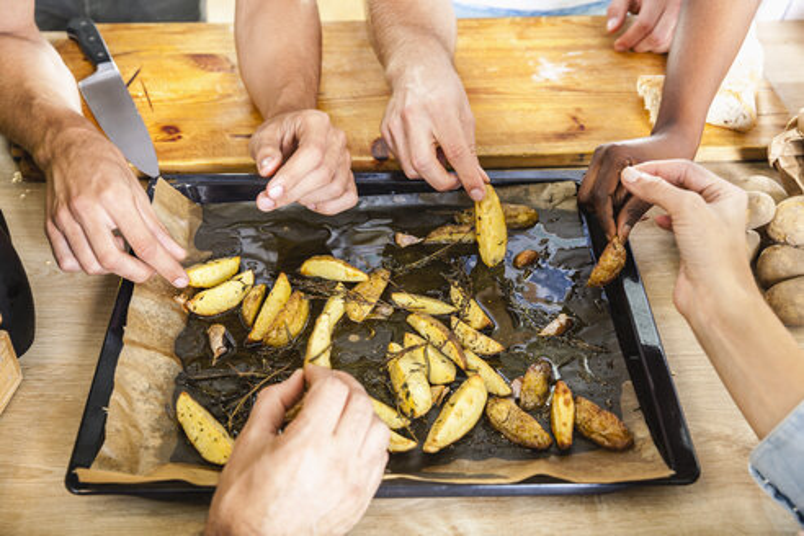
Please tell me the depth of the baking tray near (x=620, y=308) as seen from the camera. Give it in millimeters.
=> 666 mm
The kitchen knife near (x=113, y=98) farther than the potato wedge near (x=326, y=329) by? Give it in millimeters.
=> 166 mm
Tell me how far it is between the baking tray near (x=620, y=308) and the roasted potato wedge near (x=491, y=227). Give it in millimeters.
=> 128 mm
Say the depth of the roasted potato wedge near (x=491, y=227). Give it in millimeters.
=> 708 mm
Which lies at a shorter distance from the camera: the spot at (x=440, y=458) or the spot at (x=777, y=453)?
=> the spot at (x=777, y=453)
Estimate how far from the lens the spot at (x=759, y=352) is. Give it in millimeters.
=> 533 mm
